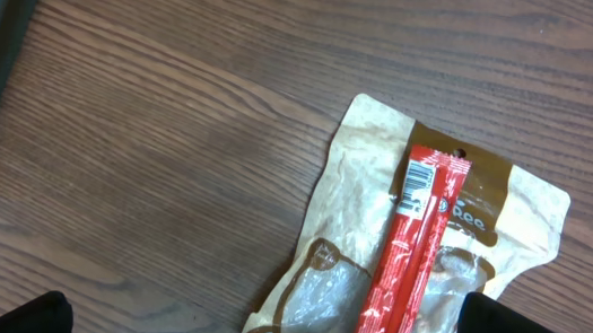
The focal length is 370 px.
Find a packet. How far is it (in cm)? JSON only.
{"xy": [500, 239], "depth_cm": 22.1}
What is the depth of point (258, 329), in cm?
23.9
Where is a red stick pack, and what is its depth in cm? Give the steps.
Pixel: (437, 171)
Opposite edges: (384, 248), (431, 264)
Apparent size = sqrt((431 - 384)**2 + (264 - 248)**2) = 50 px
Physical size ~ 2.7 cm
Distance from the camera = focal length * physical size / apparent size = 370 * 2.7 / 50 = 20.0 cm
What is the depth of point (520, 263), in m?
0.232
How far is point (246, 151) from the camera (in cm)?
25.8
